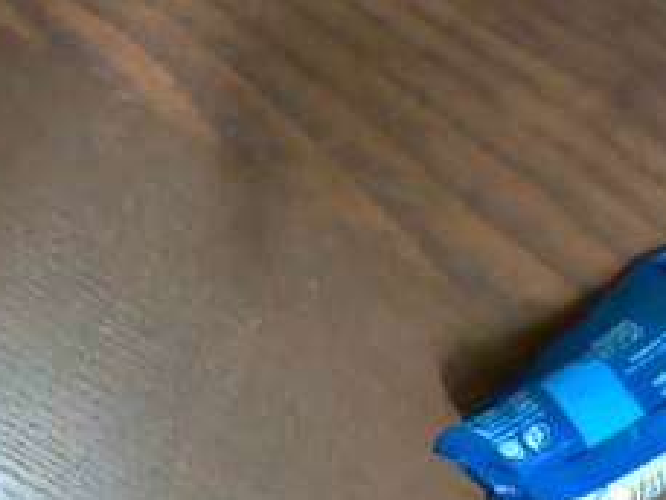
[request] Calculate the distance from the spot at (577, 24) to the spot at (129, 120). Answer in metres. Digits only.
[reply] 0.134
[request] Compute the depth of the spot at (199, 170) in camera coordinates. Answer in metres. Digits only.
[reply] 0.281
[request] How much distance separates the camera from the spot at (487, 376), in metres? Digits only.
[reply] 0.294
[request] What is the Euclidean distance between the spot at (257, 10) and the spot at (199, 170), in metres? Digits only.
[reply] 0.050
